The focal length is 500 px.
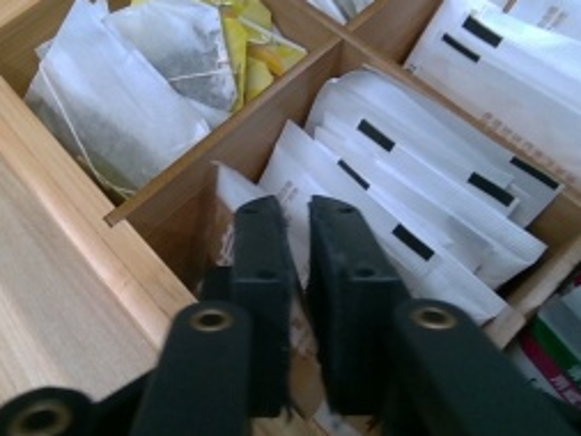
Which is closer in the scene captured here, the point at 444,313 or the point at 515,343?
the point at 444,313

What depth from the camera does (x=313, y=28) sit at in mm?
126

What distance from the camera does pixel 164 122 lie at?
0.123 meters

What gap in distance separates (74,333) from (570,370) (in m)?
0.145

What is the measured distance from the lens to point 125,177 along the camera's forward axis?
0.429 ft

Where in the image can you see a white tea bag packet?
[304,189]

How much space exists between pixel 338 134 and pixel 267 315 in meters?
0.063

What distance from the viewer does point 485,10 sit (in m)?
0.123

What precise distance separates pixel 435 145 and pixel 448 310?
0.053 m

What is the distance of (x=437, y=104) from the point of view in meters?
0.111

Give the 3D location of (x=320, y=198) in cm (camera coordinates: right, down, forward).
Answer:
(0.6, -0.4, 10.4)

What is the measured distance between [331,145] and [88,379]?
11.2 centimetres

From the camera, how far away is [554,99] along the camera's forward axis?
0.110m

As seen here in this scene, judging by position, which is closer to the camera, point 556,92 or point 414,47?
point 556,92

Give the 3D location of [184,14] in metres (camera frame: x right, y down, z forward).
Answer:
(-0.028, -0.054, 0.129)

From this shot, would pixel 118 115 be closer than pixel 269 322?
No

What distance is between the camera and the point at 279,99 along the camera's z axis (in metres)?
0.118

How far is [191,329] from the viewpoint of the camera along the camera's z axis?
6.4cm
